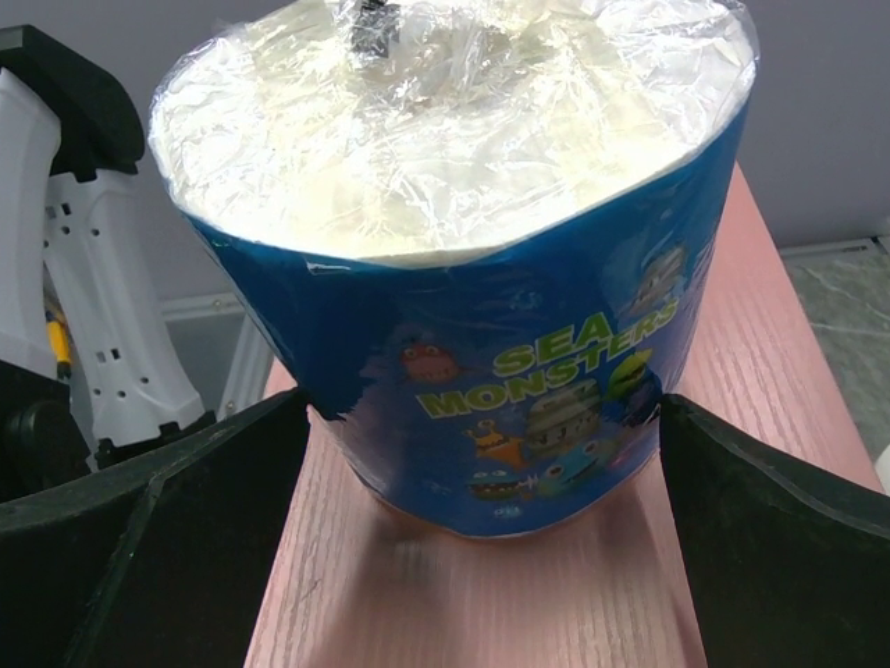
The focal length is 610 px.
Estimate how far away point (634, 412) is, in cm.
12.7
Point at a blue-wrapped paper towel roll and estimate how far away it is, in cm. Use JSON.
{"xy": [444, 160], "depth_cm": 9.2}
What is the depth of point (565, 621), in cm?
14.3
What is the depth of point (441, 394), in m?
0.10
